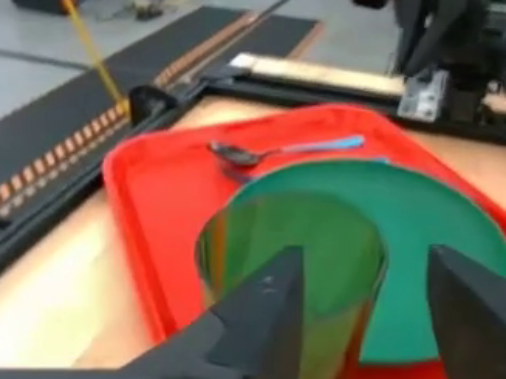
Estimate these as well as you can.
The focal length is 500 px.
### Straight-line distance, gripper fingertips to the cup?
~167 mm.

